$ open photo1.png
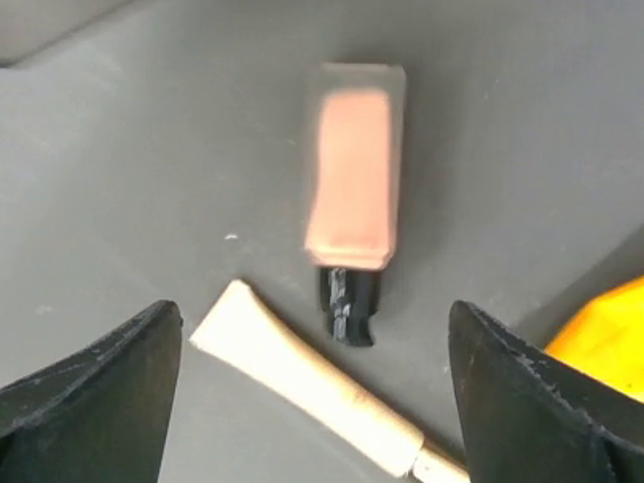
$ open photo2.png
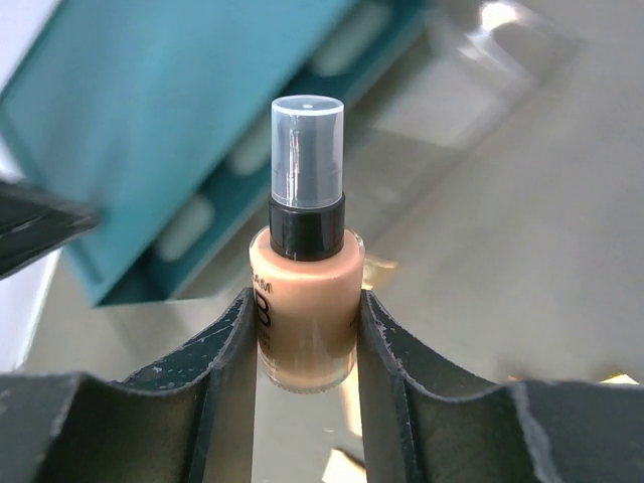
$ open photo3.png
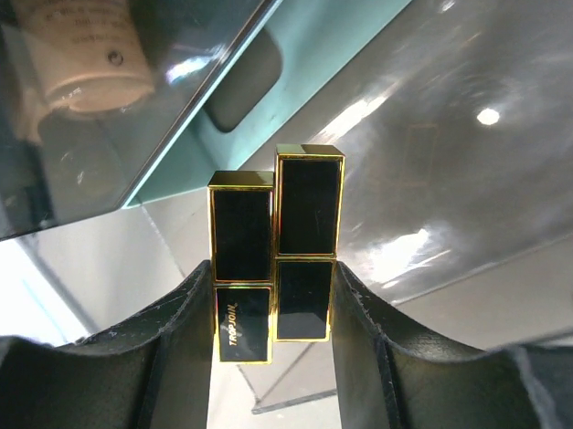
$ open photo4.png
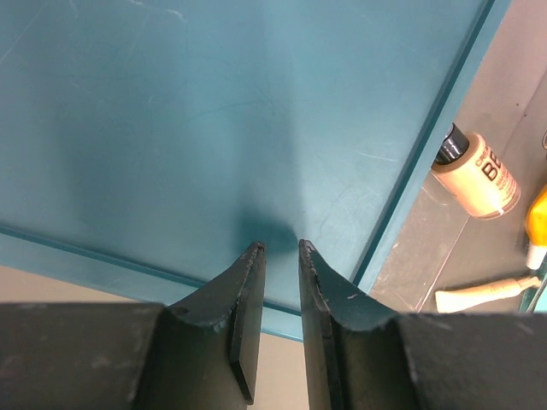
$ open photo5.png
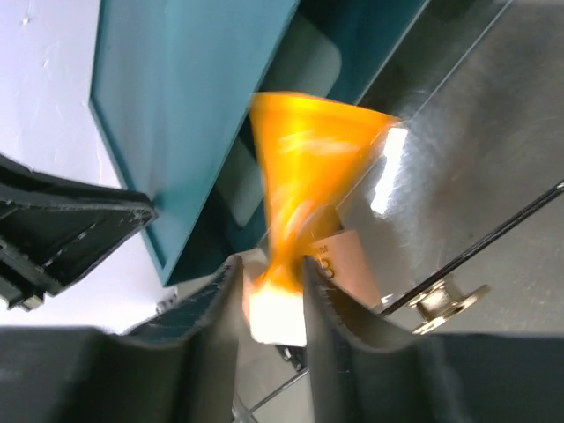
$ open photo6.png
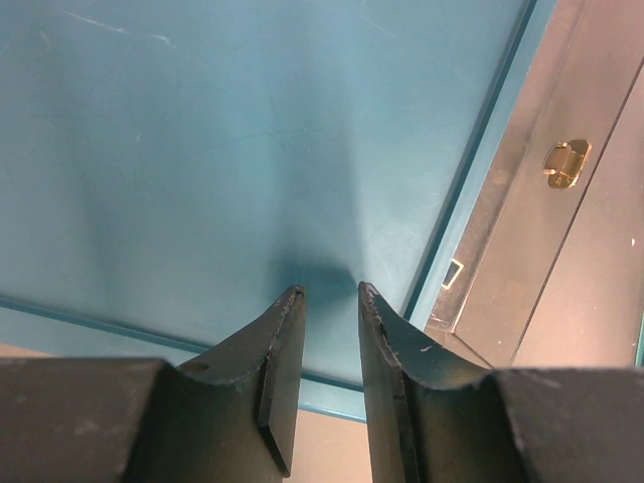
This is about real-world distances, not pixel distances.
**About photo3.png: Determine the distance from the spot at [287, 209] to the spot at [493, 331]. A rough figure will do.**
They're about 13cm apart.

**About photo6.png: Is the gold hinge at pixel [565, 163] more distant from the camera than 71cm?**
No.

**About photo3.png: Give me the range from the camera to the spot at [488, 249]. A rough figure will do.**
Roughly 17cm from the viewpoint.

